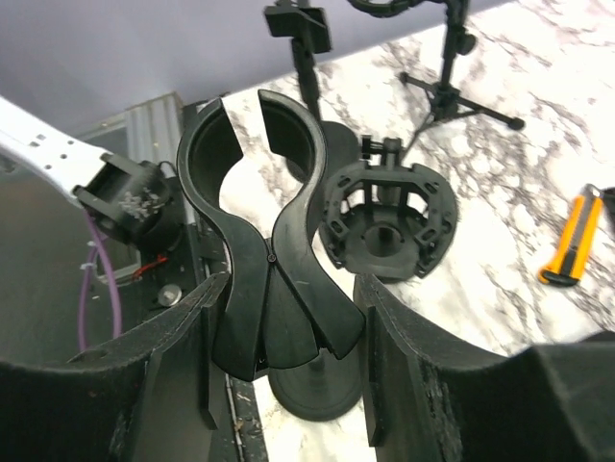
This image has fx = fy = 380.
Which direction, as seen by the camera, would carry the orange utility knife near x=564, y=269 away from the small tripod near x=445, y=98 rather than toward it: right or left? right
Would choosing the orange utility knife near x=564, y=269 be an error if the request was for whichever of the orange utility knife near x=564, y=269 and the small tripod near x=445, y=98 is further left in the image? yes
